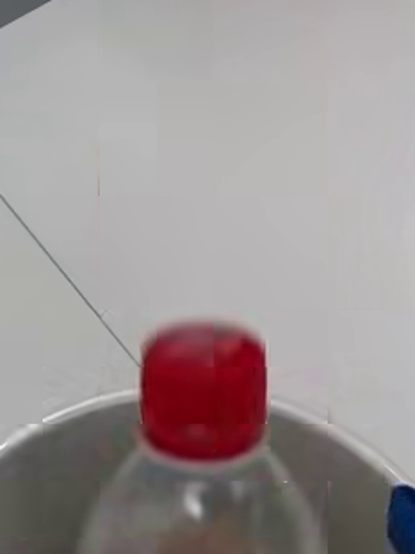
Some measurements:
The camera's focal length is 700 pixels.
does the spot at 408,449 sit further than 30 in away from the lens No
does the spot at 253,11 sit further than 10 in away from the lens Yes
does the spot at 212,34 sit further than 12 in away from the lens Yes
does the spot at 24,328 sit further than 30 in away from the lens No
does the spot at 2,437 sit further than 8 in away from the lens Yes
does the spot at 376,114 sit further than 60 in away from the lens No
